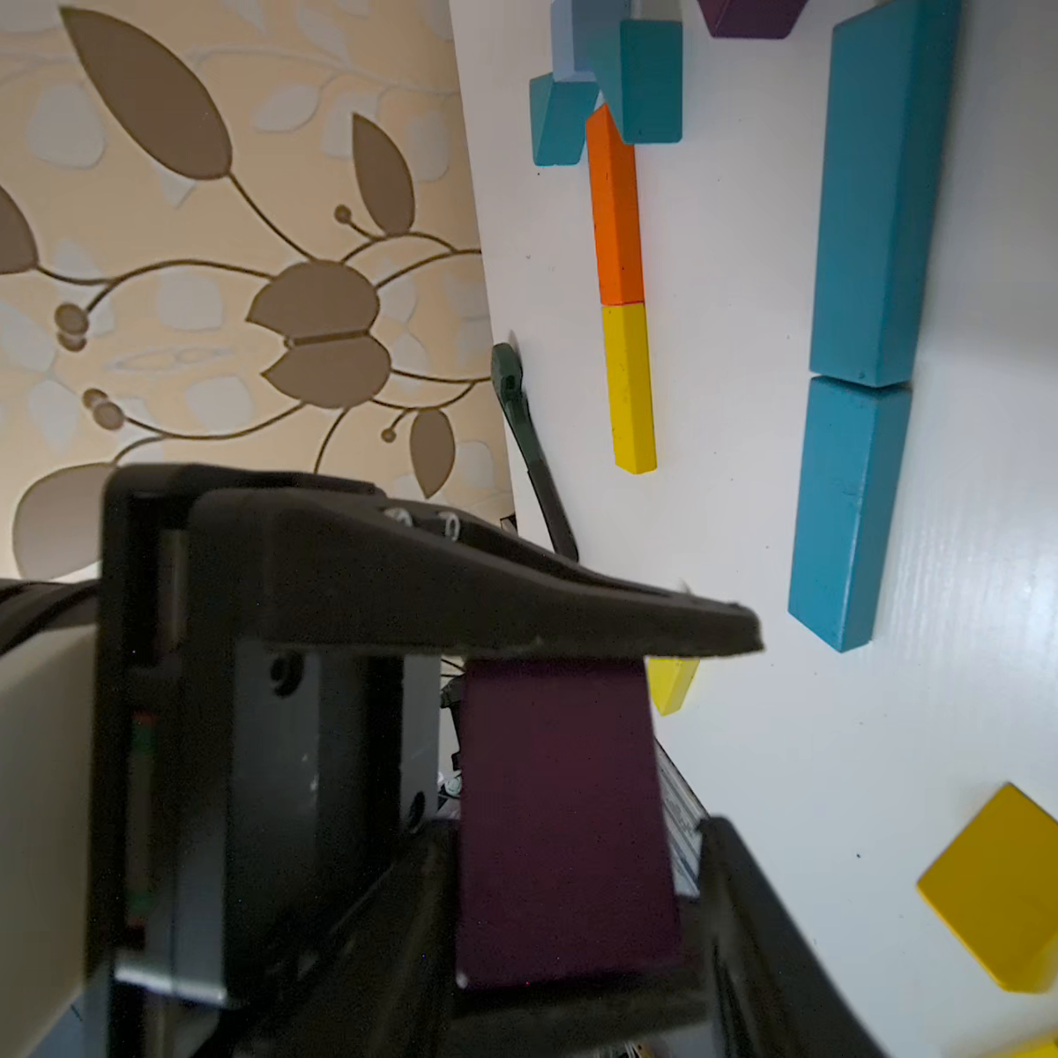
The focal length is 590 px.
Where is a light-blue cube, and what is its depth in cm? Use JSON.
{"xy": [855, 420], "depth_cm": 18.2}
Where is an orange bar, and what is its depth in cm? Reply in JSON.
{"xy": [614, 229], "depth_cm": 29.1}
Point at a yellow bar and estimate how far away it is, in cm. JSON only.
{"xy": [621, 317], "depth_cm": 30.7}
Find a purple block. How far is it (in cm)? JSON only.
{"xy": [568, 897], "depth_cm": 9.0}
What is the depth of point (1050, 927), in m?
0.158
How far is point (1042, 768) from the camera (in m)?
0.165
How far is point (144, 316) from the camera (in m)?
0.578
